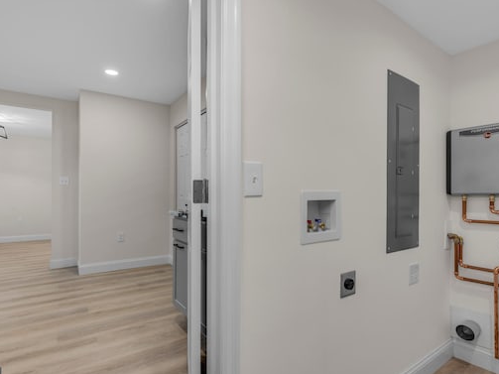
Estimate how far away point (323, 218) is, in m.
1.398
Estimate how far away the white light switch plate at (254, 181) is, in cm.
111.3
